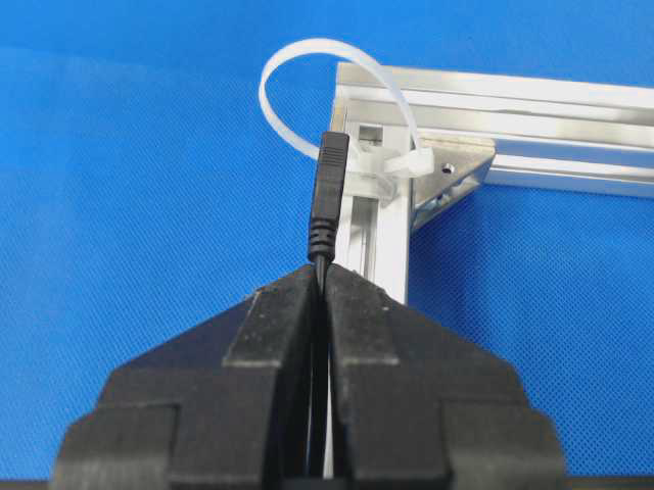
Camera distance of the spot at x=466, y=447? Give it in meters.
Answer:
~0.078 m
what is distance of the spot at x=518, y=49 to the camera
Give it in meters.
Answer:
~0.274 m
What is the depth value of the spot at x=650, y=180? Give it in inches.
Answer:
~9.1 in
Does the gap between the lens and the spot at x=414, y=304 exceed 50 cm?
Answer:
no
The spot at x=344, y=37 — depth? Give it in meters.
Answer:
~0.278 m
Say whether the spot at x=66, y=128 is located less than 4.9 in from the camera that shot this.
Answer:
no
